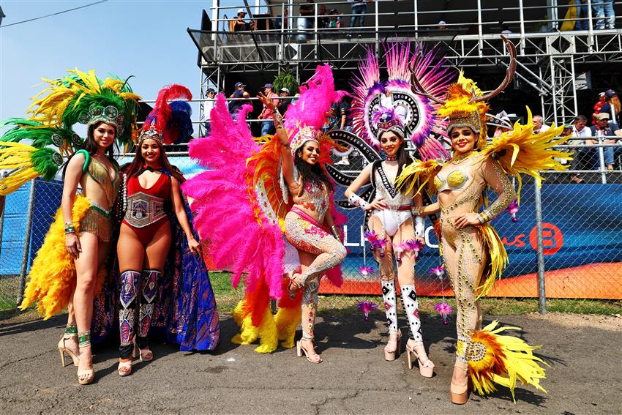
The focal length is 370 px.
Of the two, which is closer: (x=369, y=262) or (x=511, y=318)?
(x=511, y=318)

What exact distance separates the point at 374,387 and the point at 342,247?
1.19 m

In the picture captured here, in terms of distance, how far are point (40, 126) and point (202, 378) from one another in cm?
274

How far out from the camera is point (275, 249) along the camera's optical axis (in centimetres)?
344

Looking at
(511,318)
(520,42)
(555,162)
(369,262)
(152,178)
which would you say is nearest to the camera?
(555,162)

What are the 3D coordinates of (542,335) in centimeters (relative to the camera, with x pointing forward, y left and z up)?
(415, -256, -142)

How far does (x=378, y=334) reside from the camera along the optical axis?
4164mm

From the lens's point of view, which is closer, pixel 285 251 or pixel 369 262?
pixel 285 251

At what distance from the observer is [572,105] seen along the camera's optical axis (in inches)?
472

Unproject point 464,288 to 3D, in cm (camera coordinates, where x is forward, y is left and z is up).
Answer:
(272, -111, -58)

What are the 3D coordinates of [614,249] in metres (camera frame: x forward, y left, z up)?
(5.36, -4.34, -0.61)

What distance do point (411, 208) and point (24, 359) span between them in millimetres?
3793

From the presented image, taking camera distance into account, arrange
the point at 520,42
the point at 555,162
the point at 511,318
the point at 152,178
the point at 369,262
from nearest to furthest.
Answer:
the point at 555,162 < the point at 152,178 < the point at 511,318 < the point at 369,262 < the point at 520,42

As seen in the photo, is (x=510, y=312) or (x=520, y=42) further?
(x=520, y=42)

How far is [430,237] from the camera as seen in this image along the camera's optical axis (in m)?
5.74

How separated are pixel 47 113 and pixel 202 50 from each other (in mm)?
8825

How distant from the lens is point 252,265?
11.5 ft

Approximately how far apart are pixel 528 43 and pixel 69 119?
1230 cm

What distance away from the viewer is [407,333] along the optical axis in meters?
4.19

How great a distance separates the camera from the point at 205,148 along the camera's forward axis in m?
3.66

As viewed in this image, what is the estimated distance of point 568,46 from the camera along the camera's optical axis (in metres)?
10.7

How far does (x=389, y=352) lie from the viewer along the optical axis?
3389 millimetres

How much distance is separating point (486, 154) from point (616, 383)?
83.6 inches
